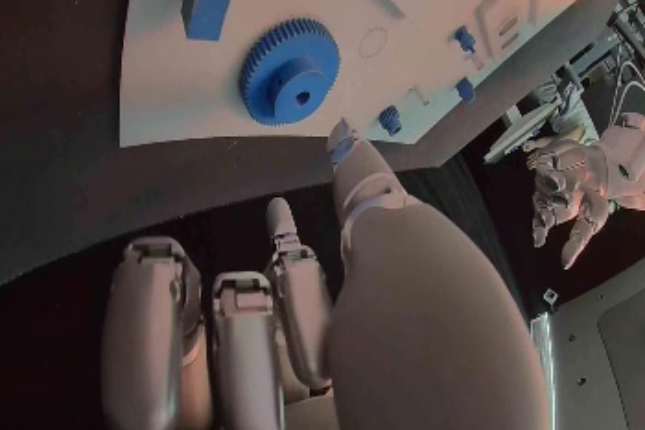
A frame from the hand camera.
how wide would u say the gear is
Round it. Answer in a sentence. The gear is approximately 2 in in width.
